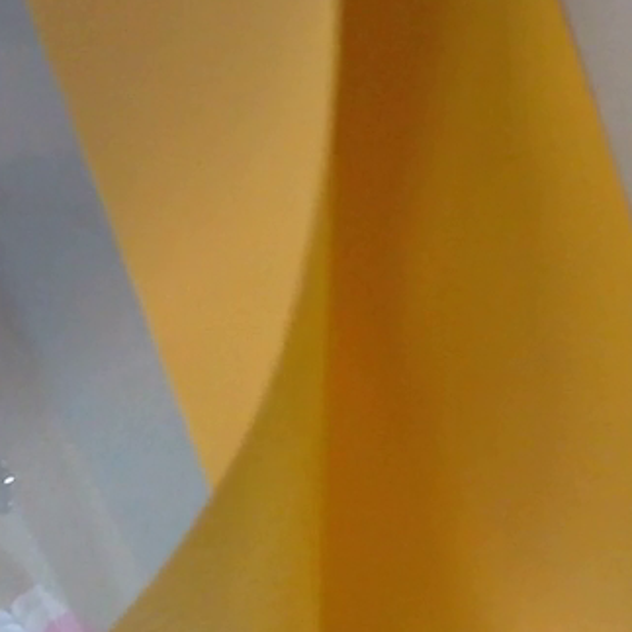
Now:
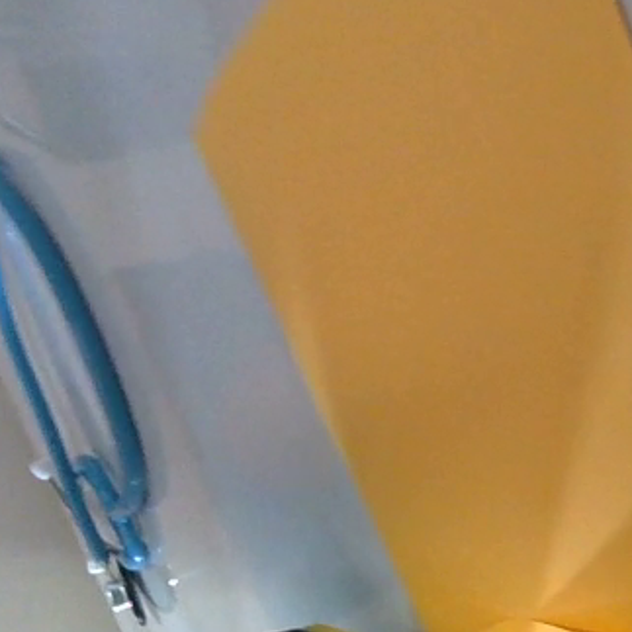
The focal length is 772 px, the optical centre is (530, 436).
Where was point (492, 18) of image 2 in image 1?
out of view
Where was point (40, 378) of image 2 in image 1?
out of view
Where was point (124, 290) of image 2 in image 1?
out of view
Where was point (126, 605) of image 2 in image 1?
out of view
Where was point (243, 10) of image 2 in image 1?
out of view
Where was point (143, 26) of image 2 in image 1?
out of view
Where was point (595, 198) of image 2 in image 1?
out of view
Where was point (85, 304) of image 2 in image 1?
out of view
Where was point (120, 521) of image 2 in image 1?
out of view
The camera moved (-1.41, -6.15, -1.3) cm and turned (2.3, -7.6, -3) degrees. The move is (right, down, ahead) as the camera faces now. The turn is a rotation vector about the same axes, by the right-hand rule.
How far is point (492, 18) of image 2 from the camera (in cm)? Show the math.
In image 1: out of view, so can't triangulate
Depth by eye: about 8.3 cm
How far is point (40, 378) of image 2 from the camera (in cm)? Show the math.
In image 1: out of view, so can't triangulate
Depth by eye: about 45.4 cm
